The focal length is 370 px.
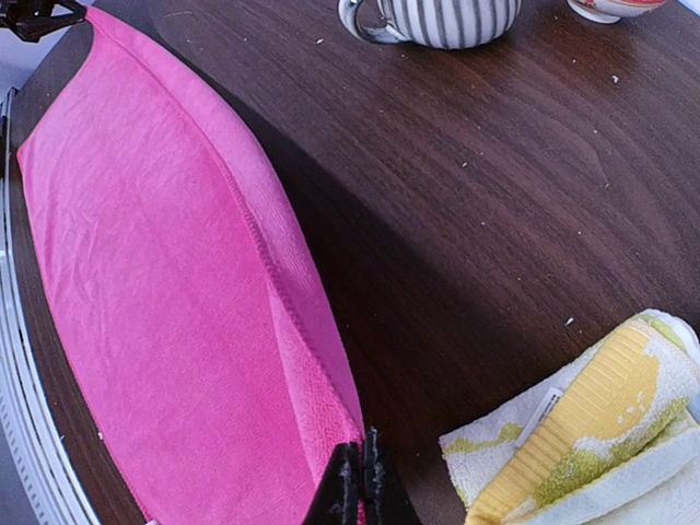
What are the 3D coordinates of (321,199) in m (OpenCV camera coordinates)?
(-0.021, -0.037, 0.224)

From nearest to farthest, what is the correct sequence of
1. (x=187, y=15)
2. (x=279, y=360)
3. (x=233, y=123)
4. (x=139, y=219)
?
(x=279, y=360), (x=233, y=123), (x=139, y=219), (x=187, y=15)

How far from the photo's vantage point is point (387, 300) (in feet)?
0.65

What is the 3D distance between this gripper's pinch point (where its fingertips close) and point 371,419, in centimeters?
9.9

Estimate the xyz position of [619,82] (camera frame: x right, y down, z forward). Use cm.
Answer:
(18.2, -12.2, 19.0)

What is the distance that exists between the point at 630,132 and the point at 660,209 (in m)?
0.05

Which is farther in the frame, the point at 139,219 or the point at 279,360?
the point at 139,219

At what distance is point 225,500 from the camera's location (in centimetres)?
19.4

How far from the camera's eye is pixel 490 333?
181 millimetres

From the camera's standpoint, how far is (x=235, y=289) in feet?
0.74

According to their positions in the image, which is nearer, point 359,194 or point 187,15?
point 359,194

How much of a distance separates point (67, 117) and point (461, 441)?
0.53m

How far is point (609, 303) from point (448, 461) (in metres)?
0.12

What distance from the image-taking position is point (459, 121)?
0.697 feet

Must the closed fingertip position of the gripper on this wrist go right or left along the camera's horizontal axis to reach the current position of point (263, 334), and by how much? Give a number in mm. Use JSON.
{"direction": "left", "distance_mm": 56}

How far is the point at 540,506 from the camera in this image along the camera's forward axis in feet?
0.38

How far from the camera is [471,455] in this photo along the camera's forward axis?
141 millimetres

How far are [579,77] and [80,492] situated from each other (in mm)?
522

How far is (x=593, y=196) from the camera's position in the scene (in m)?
0.18

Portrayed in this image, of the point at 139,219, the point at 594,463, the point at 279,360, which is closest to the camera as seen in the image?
the point at 594,463

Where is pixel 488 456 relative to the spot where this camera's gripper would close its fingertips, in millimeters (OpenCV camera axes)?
(55, 30, 45)

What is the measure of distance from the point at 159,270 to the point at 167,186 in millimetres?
68

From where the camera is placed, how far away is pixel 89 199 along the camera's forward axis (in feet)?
0.95

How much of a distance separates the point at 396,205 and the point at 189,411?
0.19m

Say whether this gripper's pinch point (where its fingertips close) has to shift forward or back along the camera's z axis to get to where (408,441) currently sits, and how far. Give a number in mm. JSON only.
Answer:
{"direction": "forward", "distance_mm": 87}

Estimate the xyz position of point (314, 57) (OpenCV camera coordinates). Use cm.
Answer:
(-3.2, -15.6, 25.6)
